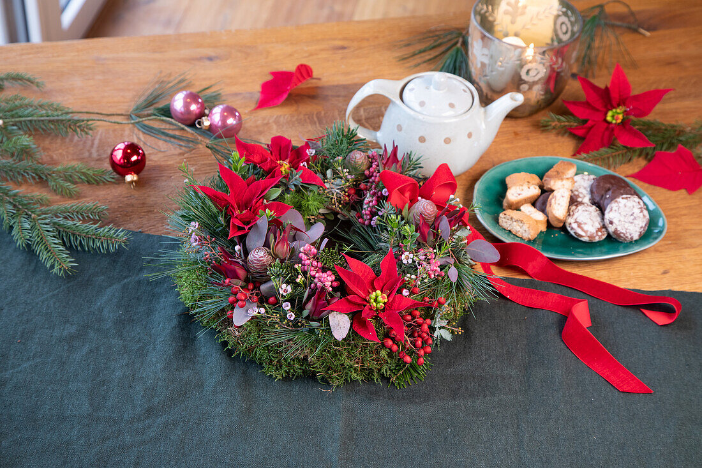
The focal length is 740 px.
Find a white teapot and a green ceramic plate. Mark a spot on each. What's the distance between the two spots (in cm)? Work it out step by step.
White teapot: pixel (434, 118), depth ~ 89.2 cm
Green ceramic plate: pixel (552, 235), depth ~ 91.6 cm
Gap in the image plane ~ 20.4 cm
Depth gap = 91.6 - 89.2 = 2.4 cm
Straight-line distance = sqrt(gap in the image plane**2 + depth gap**2) = sqrt(20.4**2 + 2.4**2) = 20.5 cm
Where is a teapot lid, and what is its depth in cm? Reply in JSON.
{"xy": [437, 95], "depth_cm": 89.8}
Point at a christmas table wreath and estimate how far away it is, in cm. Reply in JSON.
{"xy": [327, 258], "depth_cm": 79.6}
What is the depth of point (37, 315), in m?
0.843
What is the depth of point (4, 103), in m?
1.036
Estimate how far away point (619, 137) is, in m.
1.019
